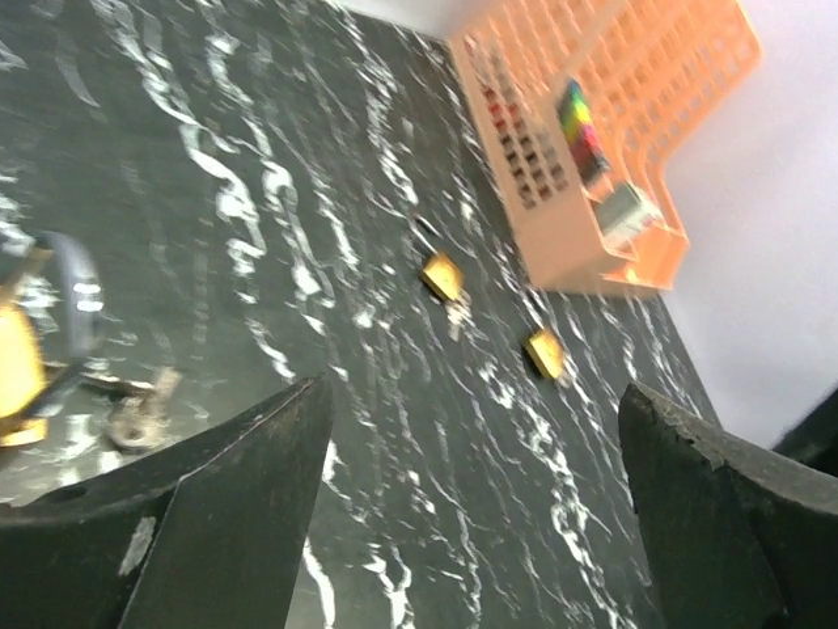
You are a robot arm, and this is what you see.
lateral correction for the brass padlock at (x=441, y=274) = Left: 2.8 centimetres.
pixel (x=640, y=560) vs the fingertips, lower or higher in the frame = Lower.
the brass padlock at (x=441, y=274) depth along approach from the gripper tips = 23.8 centimetres.
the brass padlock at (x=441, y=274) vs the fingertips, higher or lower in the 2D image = Higher.
